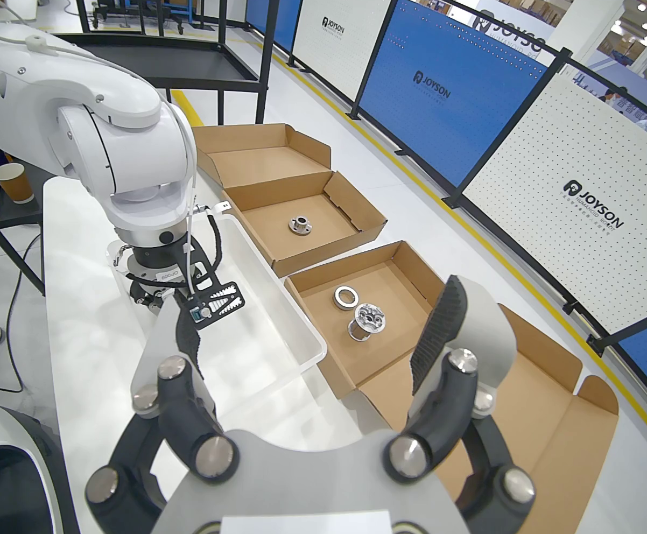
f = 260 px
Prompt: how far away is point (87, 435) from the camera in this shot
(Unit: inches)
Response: ~11.5 inches

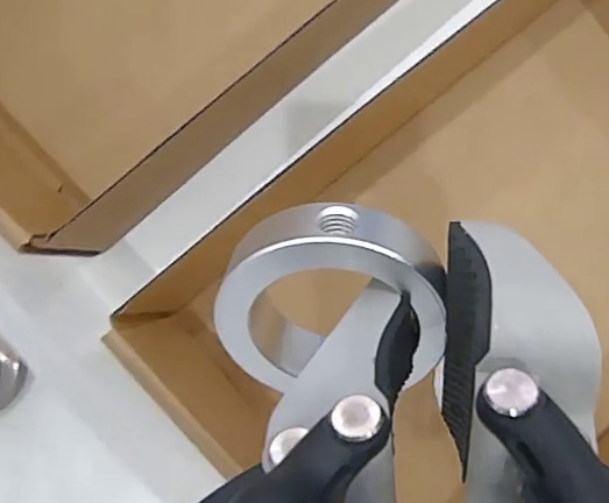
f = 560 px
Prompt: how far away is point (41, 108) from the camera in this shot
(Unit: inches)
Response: ~12.4 inches

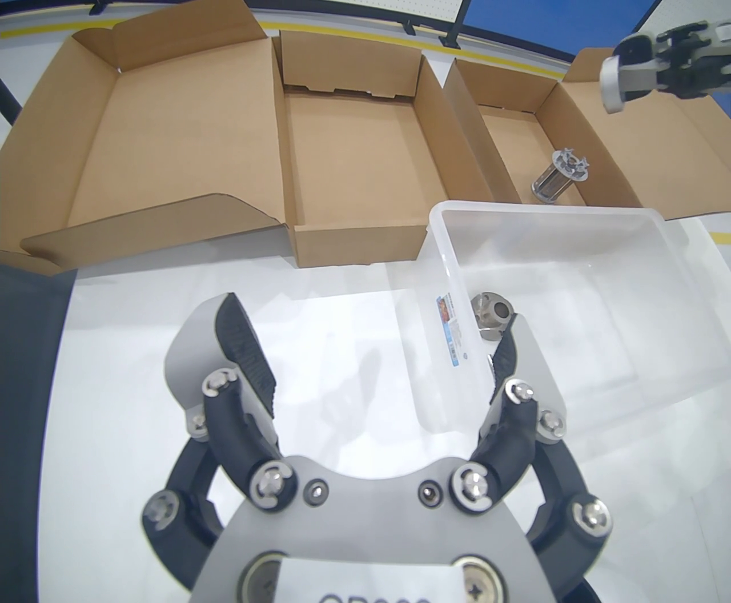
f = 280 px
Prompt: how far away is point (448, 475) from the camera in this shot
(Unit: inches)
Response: ~2.5 inches

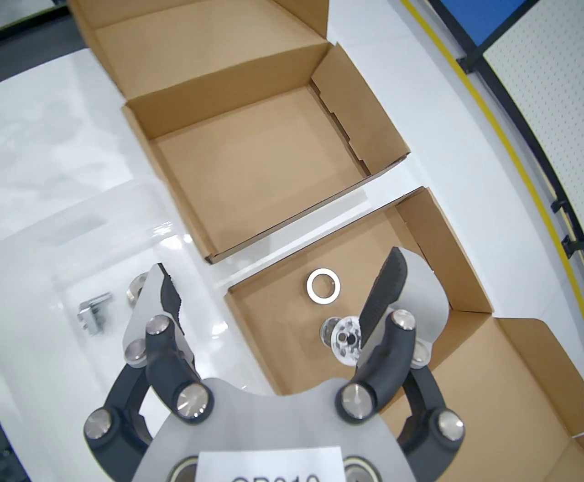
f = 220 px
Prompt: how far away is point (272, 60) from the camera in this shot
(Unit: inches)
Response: ~11.9 inches

